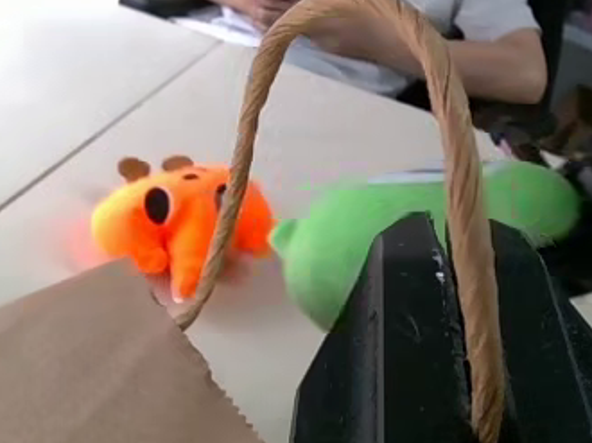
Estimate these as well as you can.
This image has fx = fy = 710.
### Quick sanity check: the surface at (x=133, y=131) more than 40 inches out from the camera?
no

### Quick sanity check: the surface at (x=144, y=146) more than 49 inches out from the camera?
no

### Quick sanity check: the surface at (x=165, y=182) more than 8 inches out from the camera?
yes

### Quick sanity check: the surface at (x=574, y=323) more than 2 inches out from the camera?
yes

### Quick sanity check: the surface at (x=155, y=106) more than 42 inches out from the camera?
no

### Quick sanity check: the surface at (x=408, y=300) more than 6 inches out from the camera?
no

